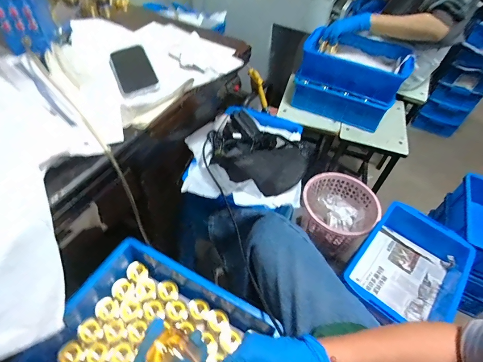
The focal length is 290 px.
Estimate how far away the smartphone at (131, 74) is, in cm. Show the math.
Opposite edges: (124, 48), (142, 94)
True size across the line of sight: about 9.8 cm
Apparent size = sqrt((142 - 124)^2 + (94 - 48)^2) = 49 px
Depth = focal length * true size / apparent size = 290 * 9.8 / 49 = 58.0 cm
